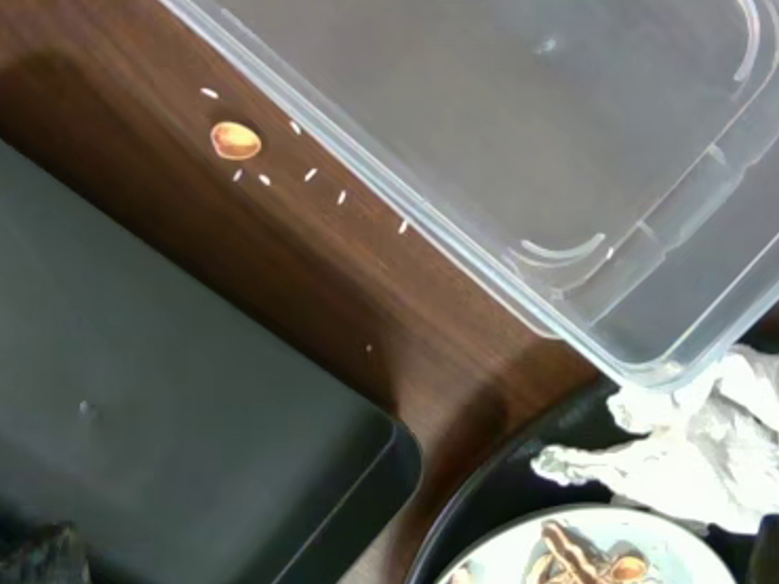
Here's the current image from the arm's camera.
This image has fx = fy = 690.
What is the Euclidean distance from the gripper fingertips to the white tissue at (x=771, y=441)?
A) 1.105 m
B) 0.276 m
C) 0.438 m
D) 0.696 m
B
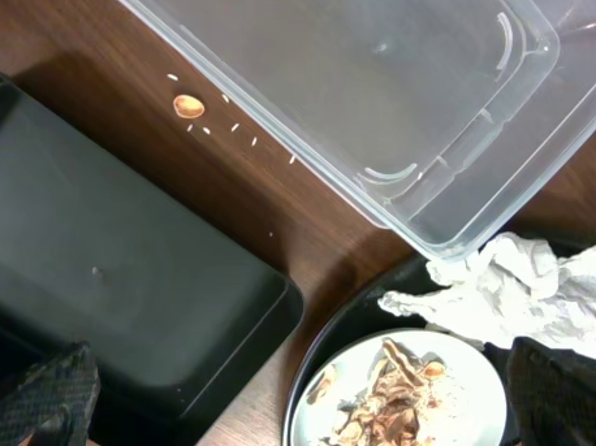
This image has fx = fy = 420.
What is the Euclidean distance from the gripper fingertips to the plate at (x=474, y=388)?
A) 0.327 m
B) 0.472 m
A
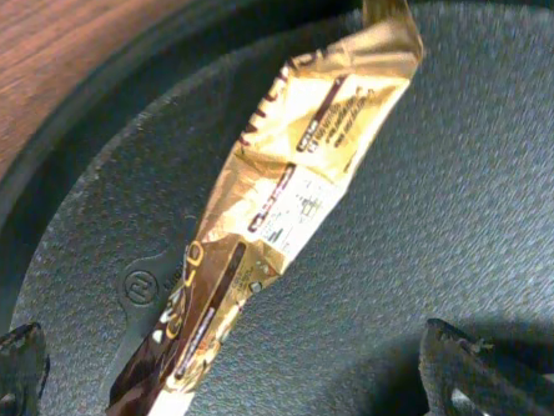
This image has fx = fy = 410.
What is the Euclidean distance from the gripper fingertips to the gold-brown wrapper at (x=298, y=153)?
A) 0.070 m
B) 0.044 m
A
